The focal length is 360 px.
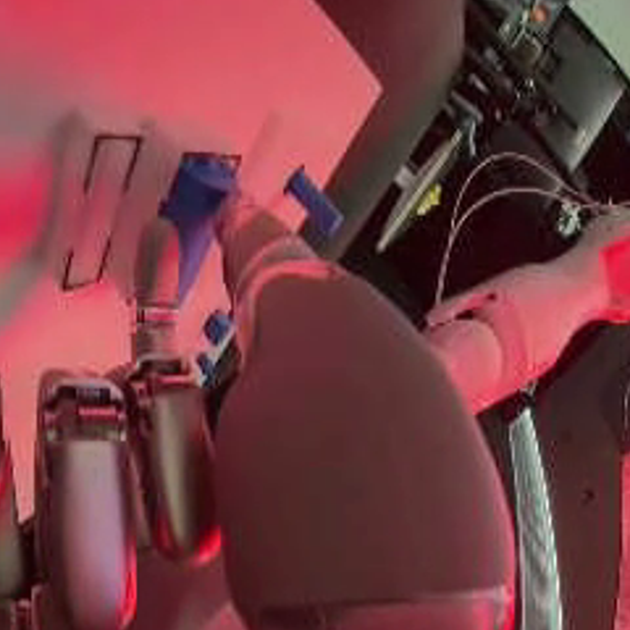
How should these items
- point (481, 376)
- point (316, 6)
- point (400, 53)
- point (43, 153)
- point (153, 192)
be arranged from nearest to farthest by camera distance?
1. point (43, 153)
2. point (153, 192)
3. point (316, 6)
4. point (400, 53)
5. point (481, 376)

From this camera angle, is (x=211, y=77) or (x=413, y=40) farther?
(x=413, y=40)

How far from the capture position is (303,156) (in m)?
0.253

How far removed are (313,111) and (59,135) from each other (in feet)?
0.566

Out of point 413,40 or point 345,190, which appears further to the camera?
point 345,190

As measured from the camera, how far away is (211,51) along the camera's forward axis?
0.390 ft

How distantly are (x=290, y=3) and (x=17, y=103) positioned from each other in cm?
12.2

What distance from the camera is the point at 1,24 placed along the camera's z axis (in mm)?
50

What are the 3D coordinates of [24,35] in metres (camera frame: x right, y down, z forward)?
(-0.068, -0.060, 0.057)

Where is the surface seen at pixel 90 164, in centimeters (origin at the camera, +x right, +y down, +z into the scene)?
(-6.7, -3.9, 8.9)

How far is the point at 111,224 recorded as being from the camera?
113 mm

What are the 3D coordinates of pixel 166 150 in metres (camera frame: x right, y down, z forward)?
(-0.050, -0.048, 0.112)

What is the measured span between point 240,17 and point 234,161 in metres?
0.050

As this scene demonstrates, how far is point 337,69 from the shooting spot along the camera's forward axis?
215 mm

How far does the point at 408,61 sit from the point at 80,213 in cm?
34.0

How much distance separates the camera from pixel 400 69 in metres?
0.324

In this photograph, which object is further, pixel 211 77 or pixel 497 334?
pixel 497 334

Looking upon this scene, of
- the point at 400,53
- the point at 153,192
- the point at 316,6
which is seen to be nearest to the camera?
the point at 153,192

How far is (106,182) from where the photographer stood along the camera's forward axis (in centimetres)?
9.9

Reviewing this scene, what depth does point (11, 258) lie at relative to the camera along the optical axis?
9.1 cm

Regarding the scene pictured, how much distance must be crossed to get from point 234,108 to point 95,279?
0.298 ft

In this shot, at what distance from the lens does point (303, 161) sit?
259 millimetres

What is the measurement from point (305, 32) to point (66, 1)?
0.126 meters
